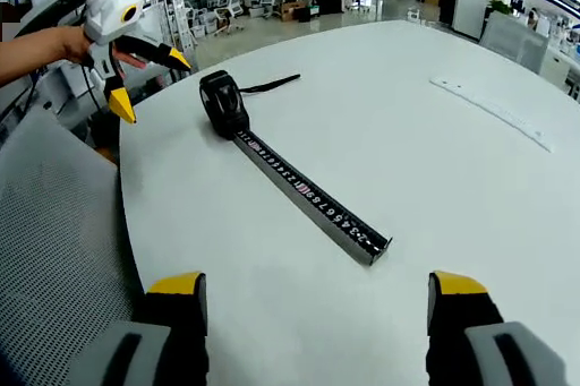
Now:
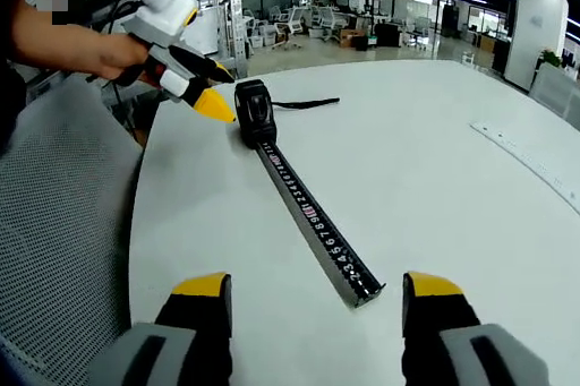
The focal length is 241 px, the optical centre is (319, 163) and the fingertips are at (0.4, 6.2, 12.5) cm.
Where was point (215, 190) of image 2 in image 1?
[204, 189]
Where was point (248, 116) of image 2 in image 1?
[219, 108]
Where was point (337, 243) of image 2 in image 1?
[337, 212]
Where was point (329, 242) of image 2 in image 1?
[329, 212]
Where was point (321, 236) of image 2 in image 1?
[320, 208]
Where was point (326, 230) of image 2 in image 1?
[324, 202]
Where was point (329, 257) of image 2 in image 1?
[334, 226]
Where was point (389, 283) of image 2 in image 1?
[392, 237]
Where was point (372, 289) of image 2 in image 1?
[380, 246]
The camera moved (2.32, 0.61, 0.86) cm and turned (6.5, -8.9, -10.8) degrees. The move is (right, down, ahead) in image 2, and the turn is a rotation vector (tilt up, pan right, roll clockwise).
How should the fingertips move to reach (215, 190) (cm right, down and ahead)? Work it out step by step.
Match in image 1: (204, 189)
Lens distortion: too large to triangulate
Depth ~ 27.1 cm
Right of the camera ~ -12.5 cm
Down from the camera ~ 3.3 cm
Offset = (right, down, depth) - fingertips = (-12.5, 3.3, 27.1) - (0.4, 6.2, 12.5) = (-12.9, -2.9, 14.6) cm
Between the fingers? no
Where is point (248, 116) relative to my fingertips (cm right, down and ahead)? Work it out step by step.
Match in image 1: (219, 108)
Lens distortion: too large to triangulate
Depth ~ 31.3 cm
Right of the camera ~ -9.6 cm
Down from the camera ~ -6.4 cm
Offset = (right, down, depth) - fingertips = (-9.6, -6.4, 31.3) - (0.4, 6.2, 12.5) = (-10.0, -12.6, 18.8) cm
Between the fingers? no
